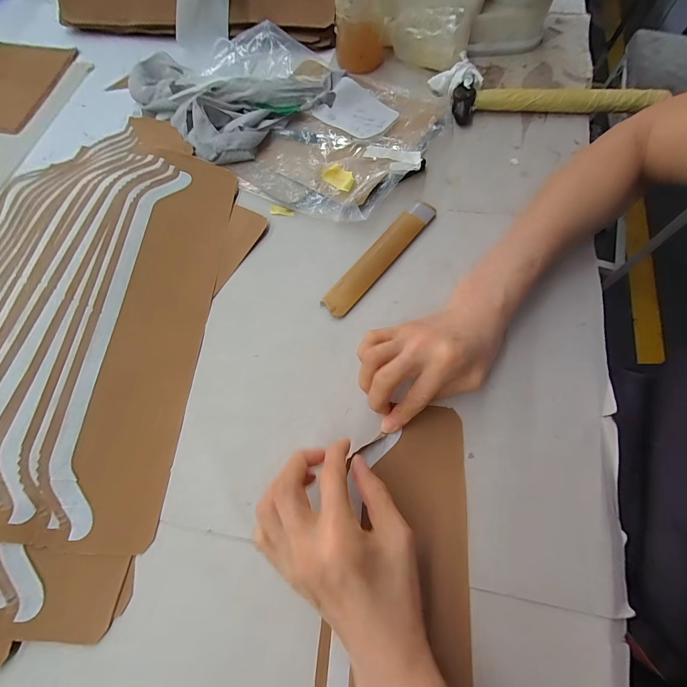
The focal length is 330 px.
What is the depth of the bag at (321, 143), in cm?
43.4
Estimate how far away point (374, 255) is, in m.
0.355
